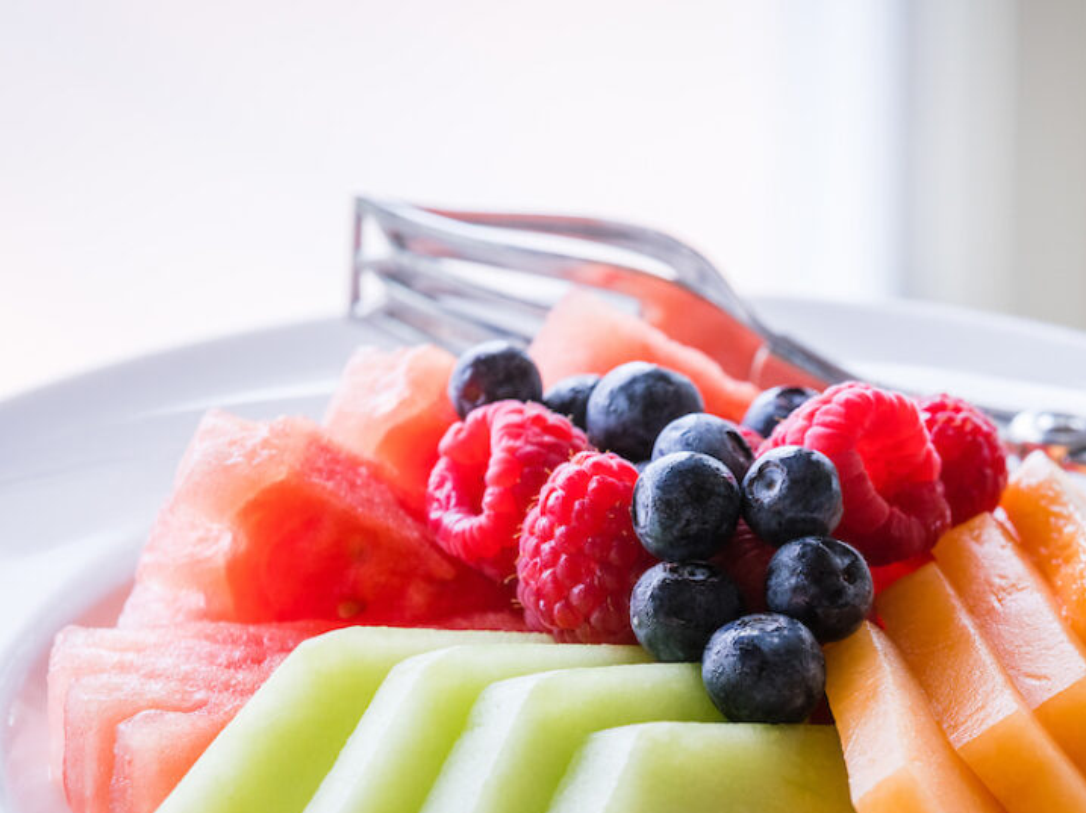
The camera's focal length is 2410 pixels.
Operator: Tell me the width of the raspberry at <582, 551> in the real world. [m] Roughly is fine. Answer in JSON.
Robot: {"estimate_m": 0.02}
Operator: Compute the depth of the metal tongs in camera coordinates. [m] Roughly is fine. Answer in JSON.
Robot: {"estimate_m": 0.42}
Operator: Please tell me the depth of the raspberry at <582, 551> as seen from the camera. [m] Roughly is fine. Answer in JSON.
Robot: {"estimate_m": 0.32}
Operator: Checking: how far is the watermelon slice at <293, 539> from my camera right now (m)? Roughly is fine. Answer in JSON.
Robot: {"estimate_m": 0.34}
